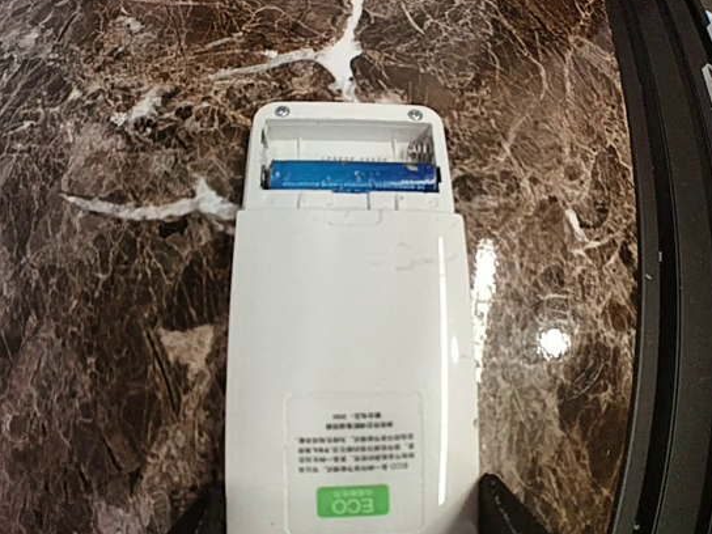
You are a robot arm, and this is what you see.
1. How far is the point at (76,475) from me, looking through this camera? Give it in cm. Return JSON.
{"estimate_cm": 9.2}
2. How far is the point at (627,265) from me, looking through this camera? Give it in cm. Return JSON.
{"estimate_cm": 12.7}
3. How far is the point at (452,1) from me, looking through this camera? Give it in cm. Return JSON.
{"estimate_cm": 15.7}
4. How far is the point at (414,206) from me, looking through this camera? Give it in cm. Return JSON.
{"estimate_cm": 10.8}
5. How far is the point at (679,244) from me, looking through this camera? Give it in cm. Return JSON.
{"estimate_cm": 13.1}
6. How far is the point at (289,55) from me, looking through this camera? Give it in cm. Return JSON.
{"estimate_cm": 13.9}
7. Depth to the point at (452,142), please. Give it in cm. Return JSON.
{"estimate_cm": 13.4}
